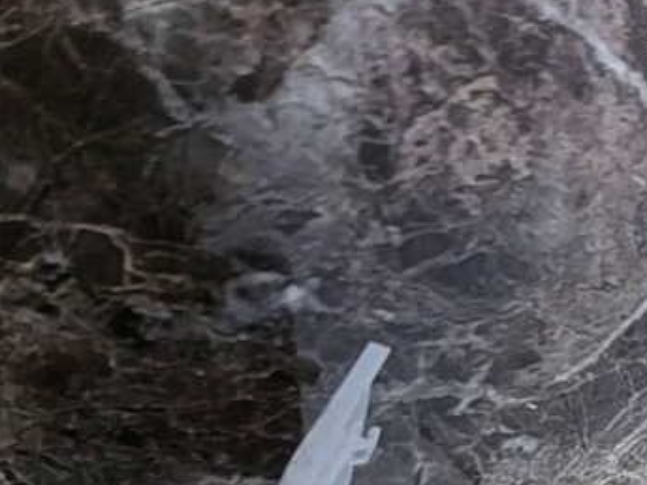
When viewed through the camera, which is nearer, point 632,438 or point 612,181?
point 612,181

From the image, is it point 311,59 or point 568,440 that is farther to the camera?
point 568,440

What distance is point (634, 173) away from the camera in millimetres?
136

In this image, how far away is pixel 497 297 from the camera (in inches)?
4.96

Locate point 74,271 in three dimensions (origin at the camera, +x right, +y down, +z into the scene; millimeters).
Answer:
(-34, 4, 84)

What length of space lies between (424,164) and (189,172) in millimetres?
40

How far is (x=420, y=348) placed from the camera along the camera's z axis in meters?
0.121

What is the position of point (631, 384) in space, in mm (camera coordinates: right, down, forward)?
(89, 40, 169)

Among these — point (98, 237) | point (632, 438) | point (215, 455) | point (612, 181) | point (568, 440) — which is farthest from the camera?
point (632, 438)

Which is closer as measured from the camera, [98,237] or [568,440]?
[98,237]

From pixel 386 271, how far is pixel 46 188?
5.8cm

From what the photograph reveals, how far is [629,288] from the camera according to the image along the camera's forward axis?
0.492 ft

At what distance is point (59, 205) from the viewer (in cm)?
8.0

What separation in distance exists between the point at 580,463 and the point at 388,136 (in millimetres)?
126

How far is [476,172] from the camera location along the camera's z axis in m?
0.112

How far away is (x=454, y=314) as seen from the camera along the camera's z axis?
0.399 ft

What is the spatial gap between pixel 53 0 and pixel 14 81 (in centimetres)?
1.1

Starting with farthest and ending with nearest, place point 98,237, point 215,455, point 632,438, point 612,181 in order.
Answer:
point 632,438
point 612,181
point 215,455
point 98,237

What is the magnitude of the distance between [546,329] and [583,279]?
15 millimetres

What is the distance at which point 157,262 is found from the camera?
0.090m

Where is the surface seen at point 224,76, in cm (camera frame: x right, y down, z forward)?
(-1.3, -2.3, 8.5)

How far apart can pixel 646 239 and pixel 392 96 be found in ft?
0.288

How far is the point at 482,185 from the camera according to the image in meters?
0.113
